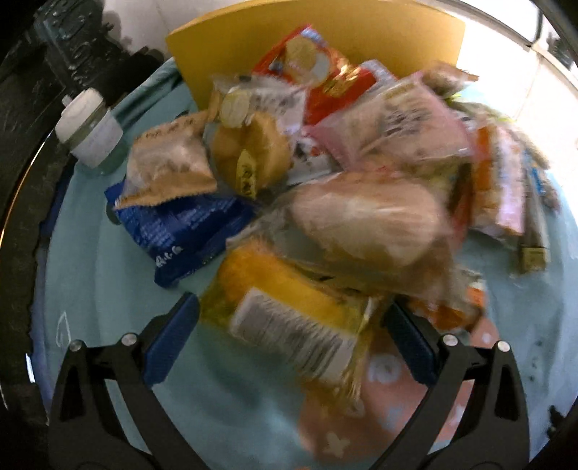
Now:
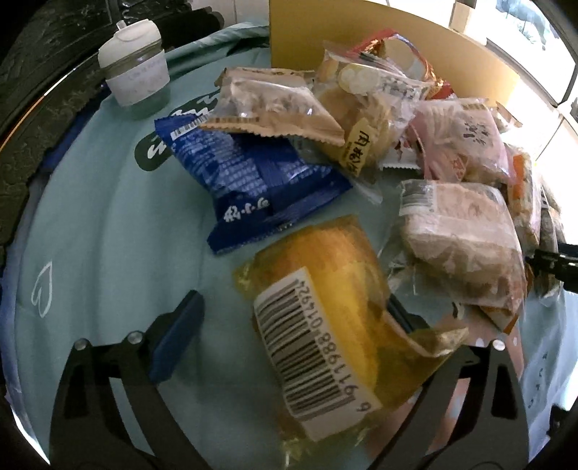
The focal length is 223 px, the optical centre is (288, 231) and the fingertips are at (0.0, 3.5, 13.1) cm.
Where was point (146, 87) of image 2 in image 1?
[103, 149]
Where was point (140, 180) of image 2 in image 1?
[113, 236]
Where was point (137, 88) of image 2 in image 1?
[96, 152]
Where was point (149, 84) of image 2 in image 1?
[105, 145]
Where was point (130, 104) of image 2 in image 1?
[96, 165]
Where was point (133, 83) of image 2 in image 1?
[91, 149]
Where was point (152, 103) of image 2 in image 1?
[116, 156]
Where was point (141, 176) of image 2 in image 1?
[113, 232]
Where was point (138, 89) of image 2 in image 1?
[97, 152]
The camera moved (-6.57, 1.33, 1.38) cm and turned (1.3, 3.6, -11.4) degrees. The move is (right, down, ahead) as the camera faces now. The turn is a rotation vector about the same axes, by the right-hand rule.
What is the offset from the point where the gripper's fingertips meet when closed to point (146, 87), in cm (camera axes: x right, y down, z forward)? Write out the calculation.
In image 1: (103, 149)
Lens distortion: too large to triangulate
Depth ~ 17.5 cm
Right of the camera ~ -16.1 cm
Down from the camera ~ -16.3 cm
From the fingertips = (right, down, depth) - fingertips = (-16.1, -16.3, 17.5) - (0.0, 3.5, 13.1) = (-16.1, -19.8, 4.4) cm
Between the fingers? no
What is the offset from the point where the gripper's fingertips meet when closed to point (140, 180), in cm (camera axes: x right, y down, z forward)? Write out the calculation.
In image 1: (113, 236)
Lens distortion: too large to triangulate
Depth ~ 15.2 cm
Right of the camera ~ -12.2 cm
Down from the camera ~ -4.2 cm
From the fingertips = (right, down, depth) - fingertips = (-12.2, -4.2, 15.2) - (0.0, 3.5, 13.1) = (-12.2, -7.7, 2.1) cm
Between the fingers? no
